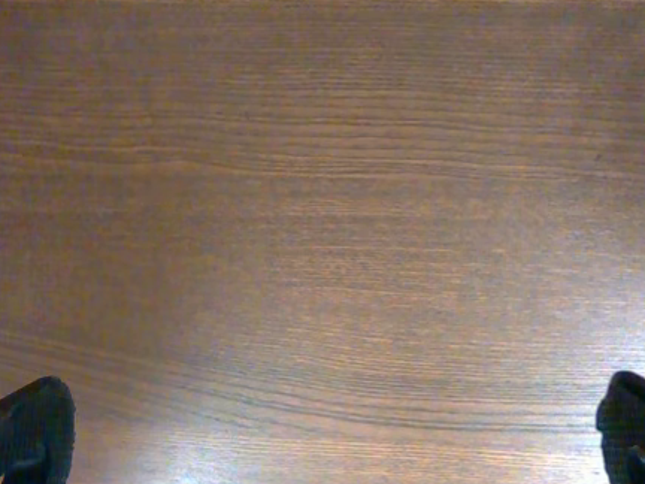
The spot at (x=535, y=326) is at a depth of 29.8 cm.
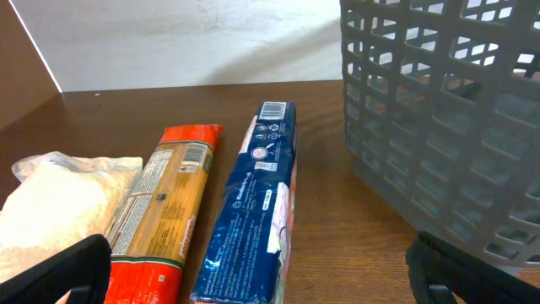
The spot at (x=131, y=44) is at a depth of 58.7 cm.
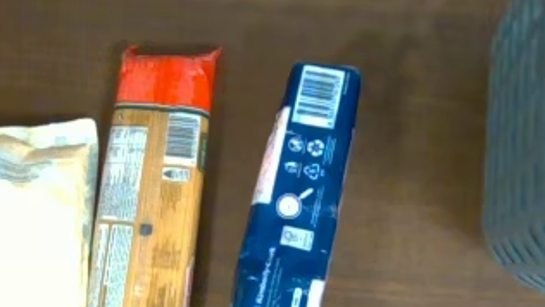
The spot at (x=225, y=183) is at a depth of 48.3 cm.
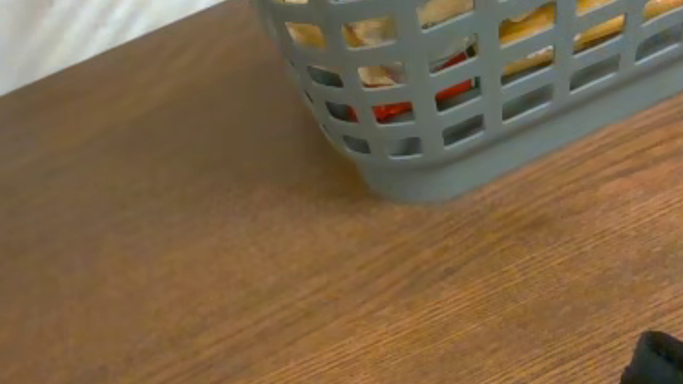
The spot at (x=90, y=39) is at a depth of 57.8 cm.
